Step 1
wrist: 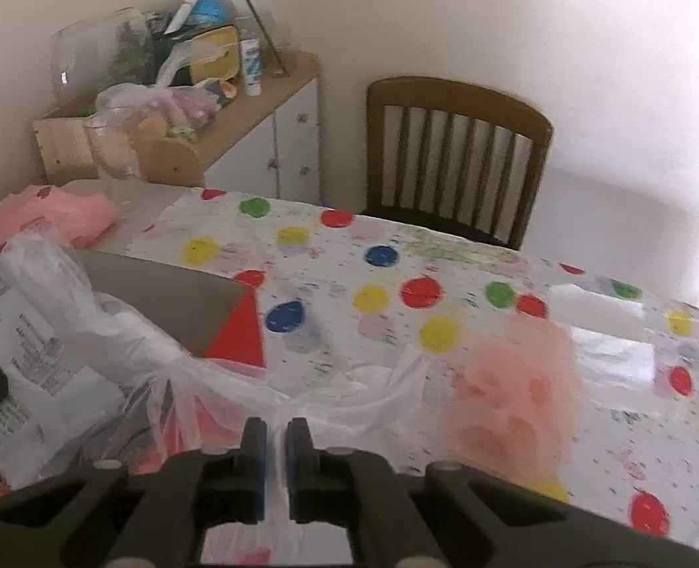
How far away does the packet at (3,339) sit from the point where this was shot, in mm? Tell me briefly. Close to 187 mm.
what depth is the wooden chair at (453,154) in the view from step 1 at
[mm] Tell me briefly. 1178 mm or so.
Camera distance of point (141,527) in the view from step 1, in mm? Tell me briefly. 60 mm.
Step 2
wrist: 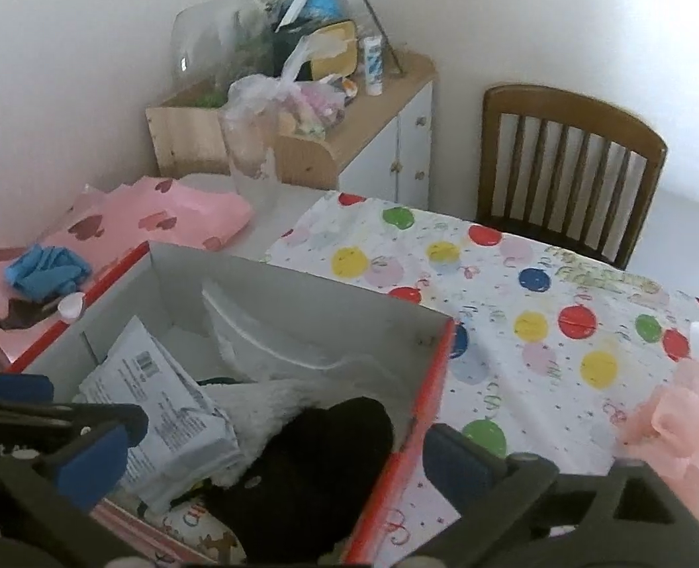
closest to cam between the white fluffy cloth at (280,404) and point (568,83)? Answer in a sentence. I'd say the white fluffy cloth at (280,404).
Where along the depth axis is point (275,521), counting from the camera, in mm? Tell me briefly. Approximately 266 mm.
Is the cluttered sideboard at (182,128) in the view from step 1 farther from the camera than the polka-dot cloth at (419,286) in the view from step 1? yes
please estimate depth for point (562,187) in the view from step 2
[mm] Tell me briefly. Looks like 1128 mm.
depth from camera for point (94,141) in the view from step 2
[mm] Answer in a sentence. It's 672 mm away.
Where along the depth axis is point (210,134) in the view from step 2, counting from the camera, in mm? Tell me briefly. Looks like 715 mm.
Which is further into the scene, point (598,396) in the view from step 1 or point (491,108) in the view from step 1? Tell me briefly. Probably point (491,108) in the view from step 1.
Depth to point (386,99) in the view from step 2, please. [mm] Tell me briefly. Looks like 921 mm.
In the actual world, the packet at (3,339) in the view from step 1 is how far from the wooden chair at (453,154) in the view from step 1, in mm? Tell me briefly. Approximately 1130 mm.
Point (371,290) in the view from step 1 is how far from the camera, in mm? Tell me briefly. Close to 524 mm.
